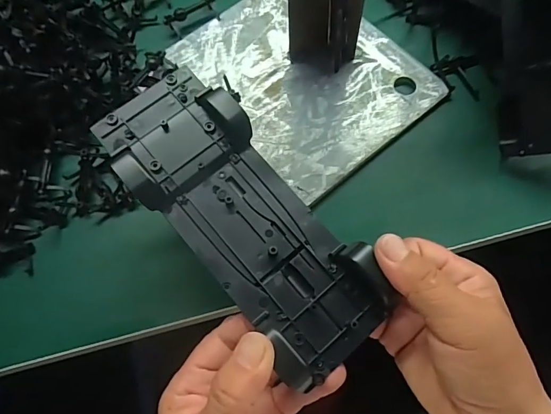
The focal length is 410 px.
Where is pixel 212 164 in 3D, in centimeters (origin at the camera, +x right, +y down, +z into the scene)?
(-3.7, -2.6, 24.7)

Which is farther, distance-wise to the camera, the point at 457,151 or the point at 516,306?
the point at 516,306

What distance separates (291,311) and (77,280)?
6.79 inches

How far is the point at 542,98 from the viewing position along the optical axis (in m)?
0.29

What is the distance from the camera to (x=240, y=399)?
0.625 ft

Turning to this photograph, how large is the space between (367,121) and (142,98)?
6.89 inches

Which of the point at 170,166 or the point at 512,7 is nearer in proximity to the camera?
the point at 170,166

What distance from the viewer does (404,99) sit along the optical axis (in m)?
0.34

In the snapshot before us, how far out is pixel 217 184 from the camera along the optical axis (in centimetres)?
24.8

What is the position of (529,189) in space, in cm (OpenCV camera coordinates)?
(19.4, -1.4, 31.7)

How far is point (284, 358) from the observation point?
20.6cm

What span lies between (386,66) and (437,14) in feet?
0.26

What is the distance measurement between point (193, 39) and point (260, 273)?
0.24 metres

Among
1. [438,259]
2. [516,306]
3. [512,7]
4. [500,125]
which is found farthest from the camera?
[516,306]

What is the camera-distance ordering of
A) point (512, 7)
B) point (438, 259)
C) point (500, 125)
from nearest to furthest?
point (438, 259), point (512, 7), point (500, 125)

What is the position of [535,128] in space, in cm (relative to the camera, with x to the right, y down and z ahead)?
(18.6, -5.6, 29.6)

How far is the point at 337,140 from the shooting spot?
1.075ft

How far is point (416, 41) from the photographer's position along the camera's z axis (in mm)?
372

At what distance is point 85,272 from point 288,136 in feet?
0.61

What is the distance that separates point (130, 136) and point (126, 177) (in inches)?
1.29

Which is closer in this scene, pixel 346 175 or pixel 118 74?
pixel 346 175

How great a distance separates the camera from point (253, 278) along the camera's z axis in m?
0.23

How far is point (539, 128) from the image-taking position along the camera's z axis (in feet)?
0.97
